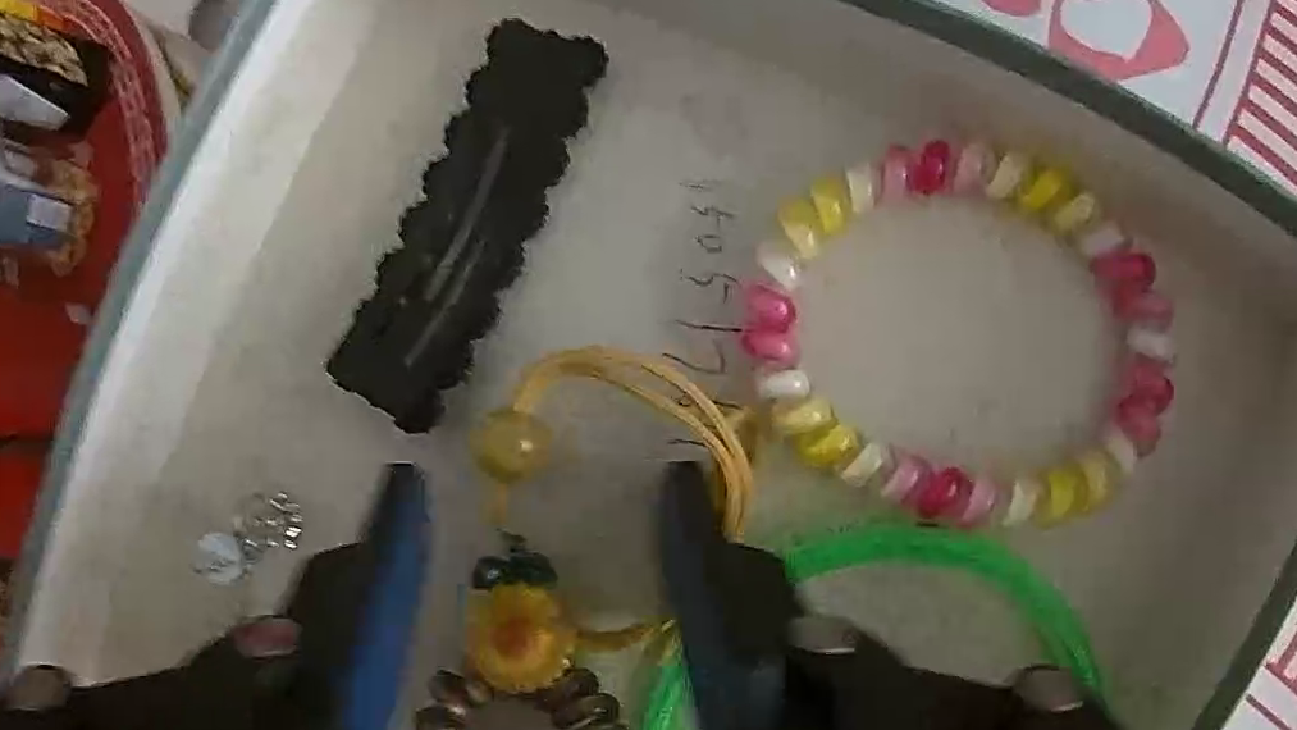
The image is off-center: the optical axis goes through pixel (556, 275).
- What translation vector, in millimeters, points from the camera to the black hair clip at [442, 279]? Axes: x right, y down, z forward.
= -18, -2, 148
